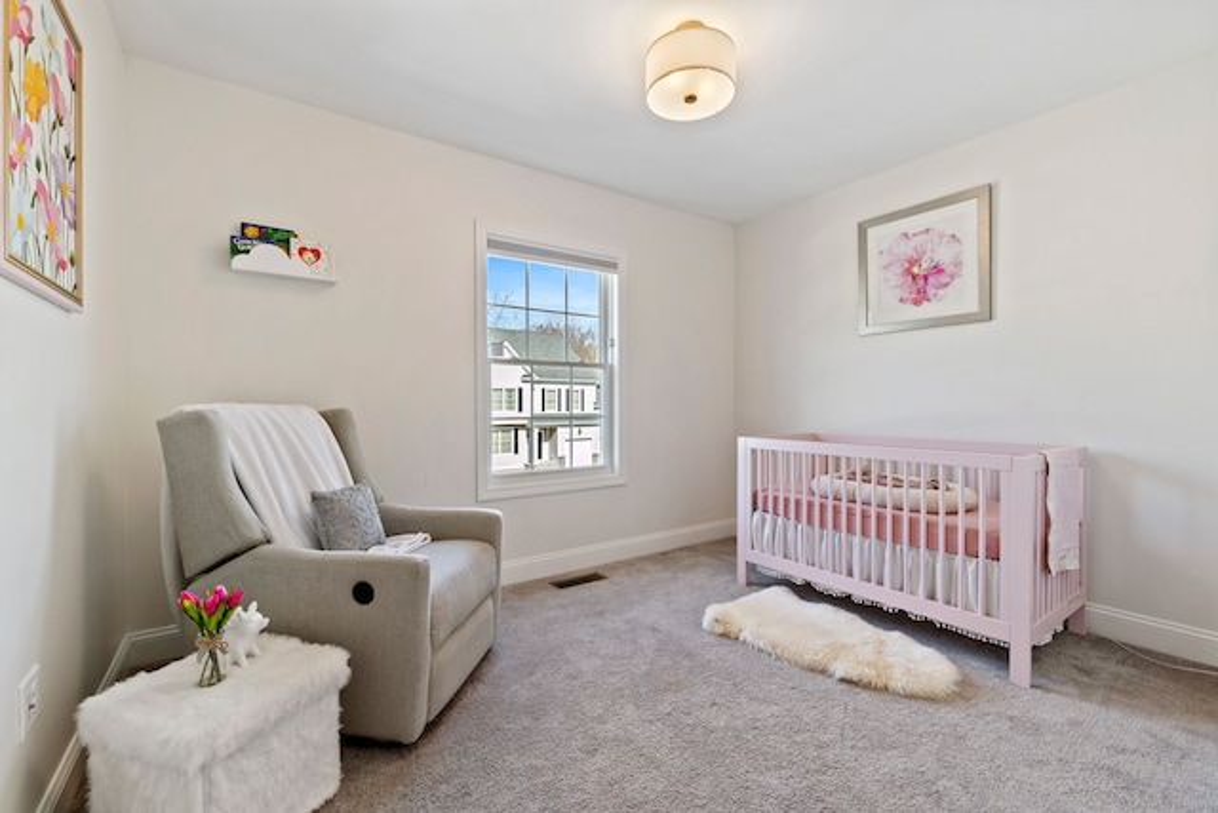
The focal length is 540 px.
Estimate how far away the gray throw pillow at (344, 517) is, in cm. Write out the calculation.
Endpoints: (312, 518), (381, 518)
Physical size ≈ 24.0 cm
Size in the image = 381 - 312 = 69 px
Depth = focal length × physical size / size in the image = 540 × 24.0 / 69 = 187.8 cm
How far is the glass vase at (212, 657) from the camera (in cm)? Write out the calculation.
Endpoints: (205, 634), (208, 687)
Physical size ≈ 12.2 cm
Size in the image = √((208 - 205)² + (687 - 634)²) = 53 px
Depth = focal length × physical size / size in the image = 540 × 12.2 / 53 = 124.3 cm
